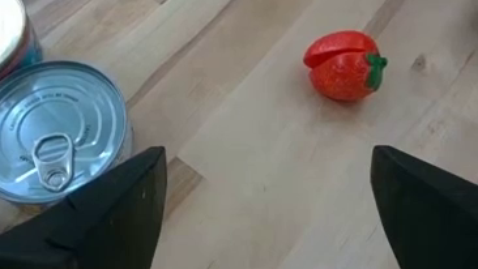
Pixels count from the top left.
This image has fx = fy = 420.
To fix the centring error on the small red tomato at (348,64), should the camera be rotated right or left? right
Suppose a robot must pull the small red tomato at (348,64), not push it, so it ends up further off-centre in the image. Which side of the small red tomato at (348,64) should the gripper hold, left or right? right
